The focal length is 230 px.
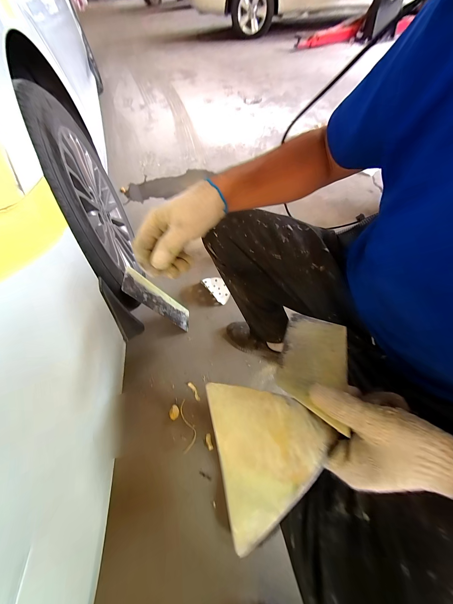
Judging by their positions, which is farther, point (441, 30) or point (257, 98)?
point (257, 98)

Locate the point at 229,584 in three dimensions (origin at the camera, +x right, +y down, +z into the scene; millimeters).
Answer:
(6, 560, 482)

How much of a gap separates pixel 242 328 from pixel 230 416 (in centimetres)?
55.8

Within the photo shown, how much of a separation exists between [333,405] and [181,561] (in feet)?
1.926

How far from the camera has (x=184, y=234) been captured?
273 millimetres

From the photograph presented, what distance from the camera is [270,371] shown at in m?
0.738

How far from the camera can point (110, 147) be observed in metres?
1.457

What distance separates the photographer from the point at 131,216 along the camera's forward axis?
1184mm

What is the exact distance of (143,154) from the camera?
1.438m

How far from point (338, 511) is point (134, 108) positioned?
2.680m

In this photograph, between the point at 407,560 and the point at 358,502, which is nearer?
the point at 407,560

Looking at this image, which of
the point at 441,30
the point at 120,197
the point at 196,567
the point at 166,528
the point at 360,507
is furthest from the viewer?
the point at 120,197

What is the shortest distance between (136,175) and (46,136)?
1.113m

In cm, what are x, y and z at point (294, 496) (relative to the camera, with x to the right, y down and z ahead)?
(5.3, 15.1, 18.7)

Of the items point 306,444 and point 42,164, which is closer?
point 306,444

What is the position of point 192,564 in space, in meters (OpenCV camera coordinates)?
(-0.073, 0.557, 0.513)

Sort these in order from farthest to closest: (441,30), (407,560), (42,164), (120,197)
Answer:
(120,197) → (42,164) → (407,560) → (441,30)

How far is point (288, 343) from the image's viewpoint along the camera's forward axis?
0.292 m

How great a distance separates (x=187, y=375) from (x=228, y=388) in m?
0.553

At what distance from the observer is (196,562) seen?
0.515m

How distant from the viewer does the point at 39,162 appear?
0.394m

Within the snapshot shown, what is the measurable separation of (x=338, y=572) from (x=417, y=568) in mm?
60

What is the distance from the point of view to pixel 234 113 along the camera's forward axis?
5.599 ft
